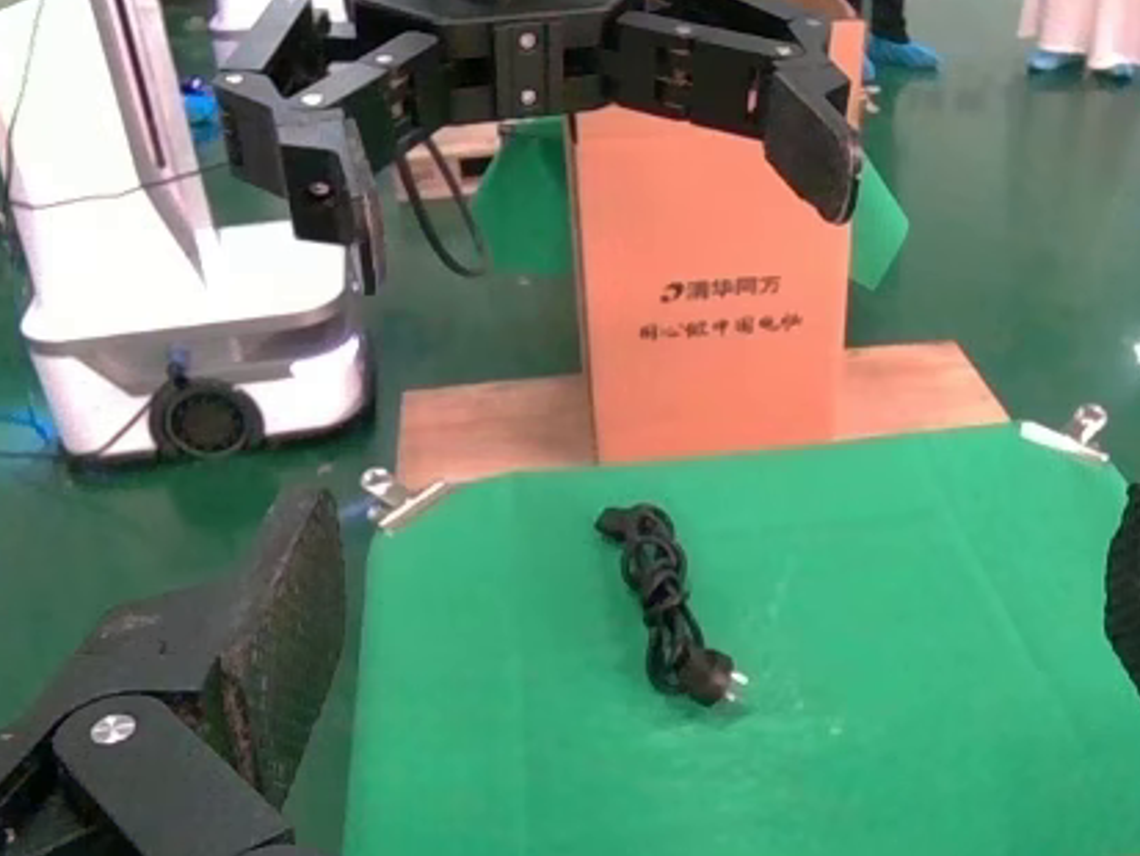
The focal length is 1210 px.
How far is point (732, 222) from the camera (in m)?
1.735
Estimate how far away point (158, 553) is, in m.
2.110
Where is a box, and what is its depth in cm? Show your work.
Position in the image: (710, 258)
Edges: (581, 288), (848, 265)
Span in the image = √((848 - 581)² + (288 - 265)²) = 268 px
Physical span ≈ 40.1 cm
Distance = focal length · physical span / span in the image = 1210 · 40.1 / 268 = 181.0 cm
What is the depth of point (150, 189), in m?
2.041
